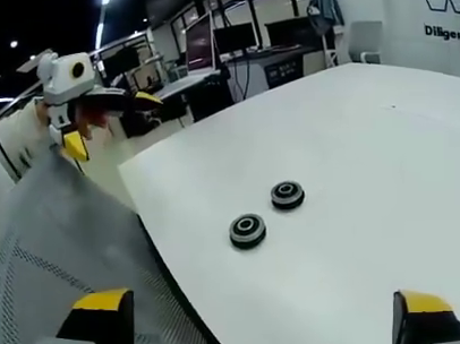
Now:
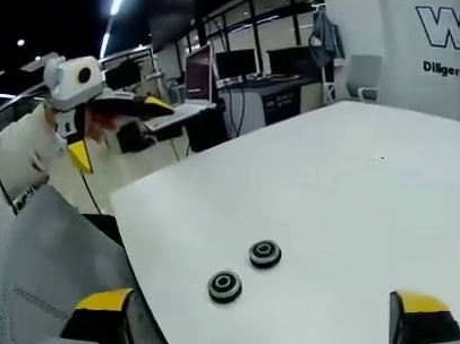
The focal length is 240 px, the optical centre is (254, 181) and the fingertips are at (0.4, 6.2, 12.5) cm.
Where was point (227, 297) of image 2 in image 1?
[250, 241]
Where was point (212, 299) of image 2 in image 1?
[234, 244]
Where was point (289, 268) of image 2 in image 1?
[311, 211]
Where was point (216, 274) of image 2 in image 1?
[238, 218]
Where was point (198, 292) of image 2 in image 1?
[219, 237]
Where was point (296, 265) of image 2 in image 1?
[317, 208]
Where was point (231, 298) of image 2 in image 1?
[255, 242]
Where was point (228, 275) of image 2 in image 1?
[250, 218]
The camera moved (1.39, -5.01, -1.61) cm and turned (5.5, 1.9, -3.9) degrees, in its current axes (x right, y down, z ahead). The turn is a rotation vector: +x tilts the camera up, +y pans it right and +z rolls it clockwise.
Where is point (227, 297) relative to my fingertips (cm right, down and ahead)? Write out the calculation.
In image 1: (250, 241)
Lens distortion: too large to triangulate
Depth: about 26.7 cm
Right of the camera: about -3.3 cm
Down from the camera: about 14.1 cm
Offset = (right, down, depth) - fingertips = (-3.3, 14.1, 26.7) - (0.4, 6.2, 12.5) = (-3.7, 7.9, 14.2) cm
Would the fingertips close on that exact spot? no
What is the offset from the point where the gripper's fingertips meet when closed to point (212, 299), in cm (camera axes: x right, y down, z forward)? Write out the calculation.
In image 1: (234, 244)
Lens distortion: too large to triangulate
Depth: about 28.1 cm
Right of the camera: about -5.4 cm
Down from the camera: about 15.2 cm
Offset = (right, down, depth) - fingertips = (-5.4, 15.2, 28.1) - (0.4, 6.2, 12.5) = (-5.8, 9.0, 15.6) cm
Would the fingertips close on that exact spot? no
